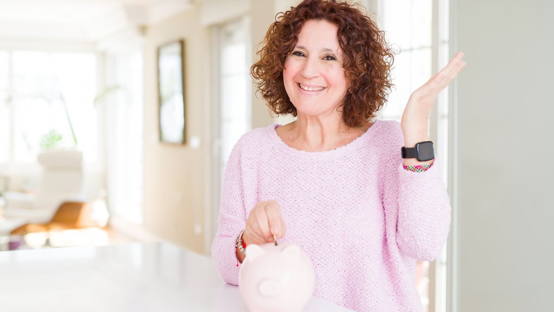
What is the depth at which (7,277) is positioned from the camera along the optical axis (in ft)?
4.47

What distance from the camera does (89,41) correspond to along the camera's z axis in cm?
769

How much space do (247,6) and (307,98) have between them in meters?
3.01

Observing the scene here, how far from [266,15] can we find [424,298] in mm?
1879

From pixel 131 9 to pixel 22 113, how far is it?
93.5 inches

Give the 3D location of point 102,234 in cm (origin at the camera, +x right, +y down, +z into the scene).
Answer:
(-220, 98, 705)

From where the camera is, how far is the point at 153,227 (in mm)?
6336

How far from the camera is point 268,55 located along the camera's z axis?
1.56m

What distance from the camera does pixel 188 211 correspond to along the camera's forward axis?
554 cm

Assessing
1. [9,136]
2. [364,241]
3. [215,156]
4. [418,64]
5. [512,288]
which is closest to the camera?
[364,241]

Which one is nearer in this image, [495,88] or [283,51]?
[283,51]

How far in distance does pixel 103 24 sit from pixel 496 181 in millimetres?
5876

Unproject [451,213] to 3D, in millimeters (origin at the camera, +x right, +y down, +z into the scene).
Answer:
(728, 241, 2332)

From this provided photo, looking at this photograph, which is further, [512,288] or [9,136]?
[9,136]

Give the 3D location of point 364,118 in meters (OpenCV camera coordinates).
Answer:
(0.24, -0.10, 1.53)

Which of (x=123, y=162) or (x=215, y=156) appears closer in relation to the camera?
(x=215, y=156)

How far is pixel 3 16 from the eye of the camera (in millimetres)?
6883

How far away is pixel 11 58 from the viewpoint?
7.27 meters

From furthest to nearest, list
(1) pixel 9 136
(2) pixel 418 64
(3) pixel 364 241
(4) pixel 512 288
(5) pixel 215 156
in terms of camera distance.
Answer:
(1) pixel 9 136 > (5) pixel 215 156 > (2) pixel 418 64 > (4) pixel 512 288 > (3) pixel 364 241

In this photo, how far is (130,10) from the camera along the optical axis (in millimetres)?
6141

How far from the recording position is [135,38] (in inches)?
254

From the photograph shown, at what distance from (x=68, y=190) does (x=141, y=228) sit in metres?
1.00

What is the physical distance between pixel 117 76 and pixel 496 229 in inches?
251
